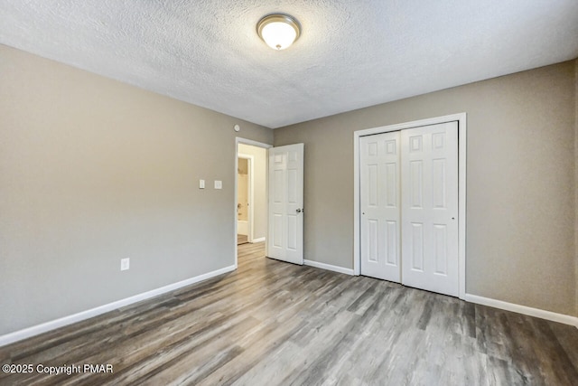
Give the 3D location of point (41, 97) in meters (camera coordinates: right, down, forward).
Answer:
(-2.20, -0.85, 2.15)

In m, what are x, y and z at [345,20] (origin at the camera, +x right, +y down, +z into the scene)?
(0.40, -1.23, 1.72)

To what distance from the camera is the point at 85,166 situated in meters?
2.37

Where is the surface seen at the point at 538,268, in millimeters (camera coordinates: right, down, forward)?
(2435, 731, 2352)

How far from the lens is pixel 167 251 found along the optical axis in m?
3.01

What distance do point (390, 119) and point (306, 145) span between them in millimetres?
1375

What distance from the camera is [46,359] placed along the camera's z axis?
177 cm

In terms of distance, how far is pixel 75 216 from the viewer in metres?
2.31

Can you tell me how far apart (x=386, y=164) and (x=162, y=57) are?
2842mm

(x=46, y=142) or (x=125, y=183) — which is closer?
(x=46, y=142)

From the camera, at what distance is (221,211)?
143 inches

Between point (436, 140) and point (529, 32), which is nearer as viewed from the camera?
point (529, 32)

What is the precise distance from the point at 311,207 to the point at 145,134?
255 cm

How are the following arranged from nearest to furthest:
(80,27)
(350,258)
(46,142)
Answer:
(80,27) → (46,142) → (350,258)

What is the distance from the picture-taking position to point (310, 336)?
2.05m

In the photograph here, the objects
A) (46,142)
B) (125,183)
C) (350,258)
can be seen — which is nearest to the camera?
(46,142)

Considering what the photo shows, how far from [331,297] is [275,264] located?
1.49 m

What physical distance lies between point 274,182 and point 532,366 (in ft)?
12.0

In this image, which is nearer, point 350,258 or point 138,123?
point 138,123

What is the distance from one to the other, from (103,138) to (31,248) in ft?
3.79

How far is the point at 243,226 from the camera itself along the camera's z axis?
6.95m

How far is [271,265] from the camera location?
4.05 meters

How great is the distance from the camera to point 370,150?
11.3 ft
